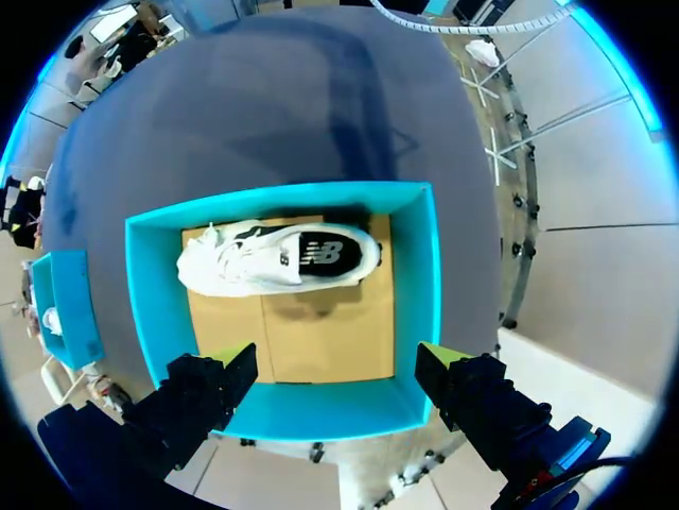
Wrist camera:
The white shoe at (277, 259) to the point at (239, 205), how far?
About 7.4 centimeters.
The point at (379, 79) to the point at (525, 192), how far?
About 153.0 centimeters.
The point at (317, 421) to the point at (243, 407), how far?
About 11.8 centimeters.
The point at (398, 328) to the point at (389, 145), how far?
About 30.5 centimeters.
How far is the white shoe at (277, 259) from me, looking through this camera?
Depth: 23.5 centimeters.
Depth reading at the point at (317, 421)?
Approximately 24.9 centimeters.
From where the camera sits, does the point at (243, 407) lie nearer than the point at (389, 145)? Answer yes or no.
Yes
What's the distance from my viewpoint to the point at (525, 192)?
115.4 centimeters.
